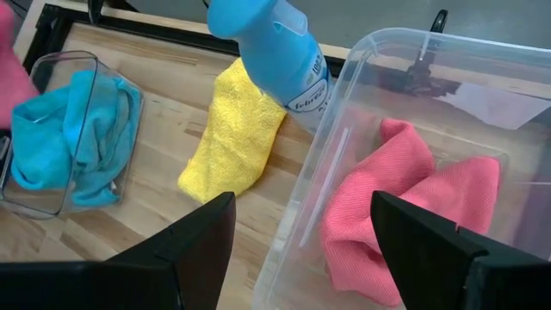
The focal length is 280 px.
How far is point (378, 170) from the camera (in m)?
0.285
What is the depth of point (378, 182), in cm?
28.2
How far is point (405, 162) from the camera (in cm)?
28.8
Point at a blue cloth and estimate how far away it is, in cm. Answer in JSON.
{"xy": [73, 133], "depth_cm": 39.8}
